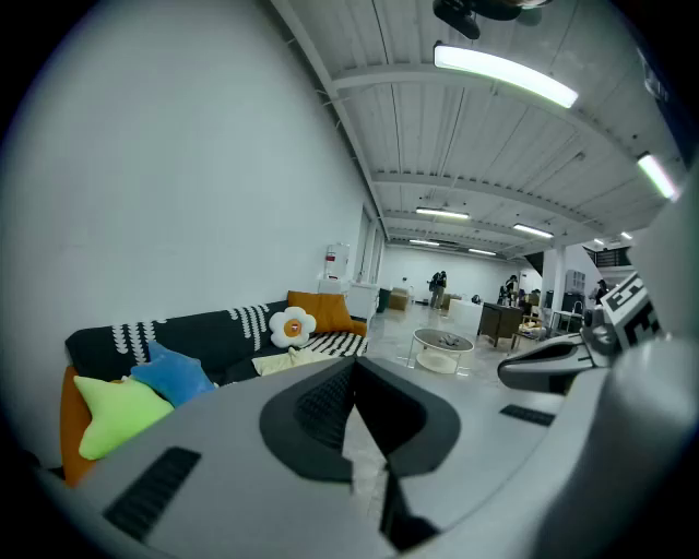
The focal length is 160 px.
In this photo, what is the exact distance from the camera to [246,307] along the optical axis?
0.95 m

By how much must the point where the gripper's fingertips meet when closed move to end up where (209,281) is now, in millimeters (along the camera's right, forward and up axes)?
(-754, 598, 46)

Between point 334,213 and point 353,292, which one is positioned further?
point 353,292

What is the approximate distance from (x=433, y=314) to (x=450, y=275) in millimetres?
1443

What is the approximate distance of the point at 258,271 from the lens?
1.04 metres

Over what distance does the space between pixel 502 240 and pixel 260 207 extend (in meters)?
6.29

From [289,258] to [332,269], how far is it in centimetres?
65.6

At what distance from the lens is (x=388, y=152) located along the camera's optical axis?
2099mm

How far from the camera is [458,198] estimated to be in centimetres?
291.9

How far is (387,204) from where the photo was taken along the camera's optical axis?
4.02 metres

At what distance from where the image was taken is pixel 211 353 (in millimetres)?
646

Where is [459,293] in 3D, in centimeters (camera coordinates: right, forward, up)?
(352.4, 480.1, -43.7)

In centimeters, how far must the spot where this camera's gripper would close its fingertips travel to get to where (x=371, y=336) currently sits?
261.4

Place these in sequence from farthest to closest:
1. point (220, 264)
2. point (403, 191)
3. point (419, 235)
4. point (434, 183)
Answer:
point (419, 235)
point (403, 191)
point (434, 183)
point (220, 264)

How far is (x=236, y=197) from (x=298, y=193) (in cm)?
61.8

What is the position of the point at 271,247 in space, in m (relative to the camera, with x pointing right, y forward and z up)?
(-0.584, 1.125, 0.239)

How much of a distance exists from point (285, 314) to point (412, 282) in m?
4.81

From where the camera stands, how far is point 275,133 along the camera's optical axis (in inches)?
33.87

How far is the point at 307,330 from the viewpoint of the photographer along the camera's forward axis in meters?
1.16

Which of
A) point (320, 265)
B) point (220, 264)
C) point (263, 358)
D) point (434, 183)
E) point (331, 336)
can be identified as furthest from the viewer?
point (434, 183)

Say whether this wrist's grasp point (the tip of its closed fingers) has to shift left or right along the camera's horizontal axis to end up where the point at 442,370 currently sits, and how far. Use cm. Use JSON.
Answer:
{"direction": "right", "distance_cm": 83.0}

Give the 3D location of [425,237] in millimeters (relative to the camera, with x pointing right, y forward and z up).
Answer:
(2402, 4977, 1374)

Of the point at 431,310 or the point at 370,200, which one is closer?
the point at 370,200

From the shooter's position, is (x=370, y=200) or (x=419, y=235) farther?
(x=419, y=235)

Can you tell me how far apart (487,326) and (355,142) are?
387.1 cm

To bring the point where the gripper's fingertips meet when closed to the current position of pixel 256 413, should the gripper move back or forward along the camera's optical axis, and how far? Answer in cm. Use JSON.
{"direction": "back", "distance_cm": 6.3}

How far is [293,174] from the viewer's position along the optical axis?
3.788 ft
